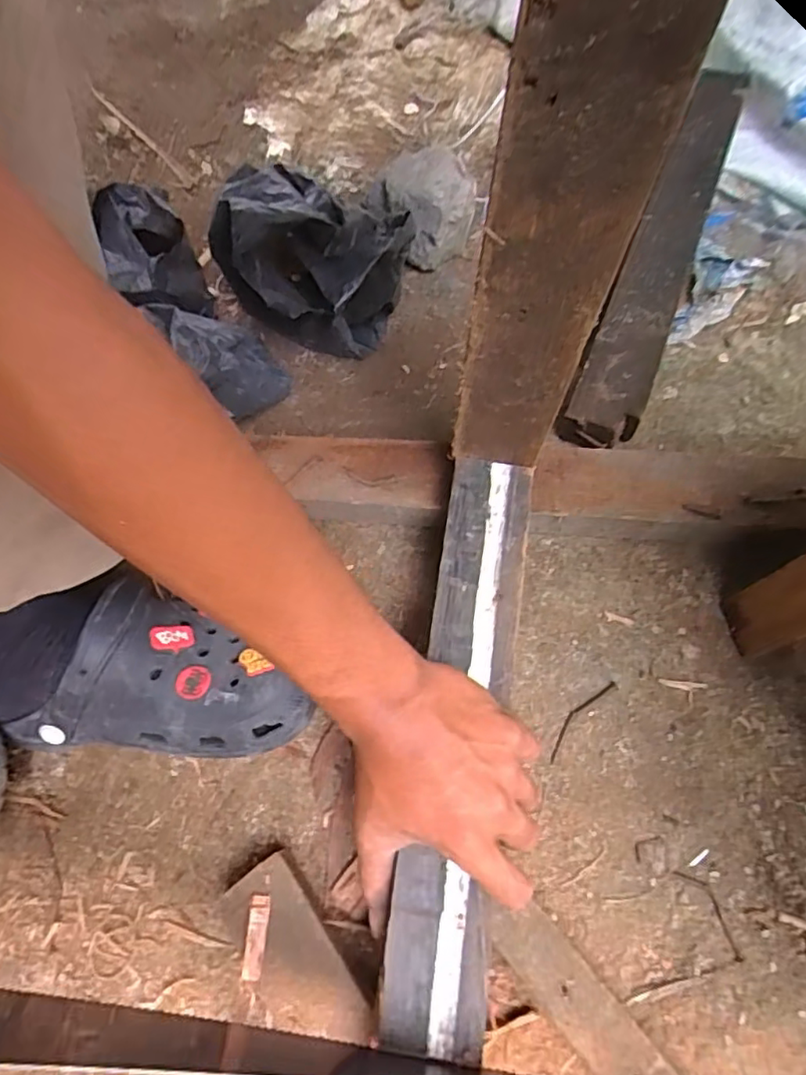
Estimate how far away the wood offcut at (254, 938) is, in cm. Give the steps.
Edge pixels: (261, 894), (250, 983)
Physical size ≈ 5.1 cm
Size in the image = sqrt((261 - 250)^2 + (983 - 894)^2) = 90 px
Focal length ≈ 590 px
Depth = focal length * physical size / size in the image = 590 * 5.1 / 90 = 33.4 cm
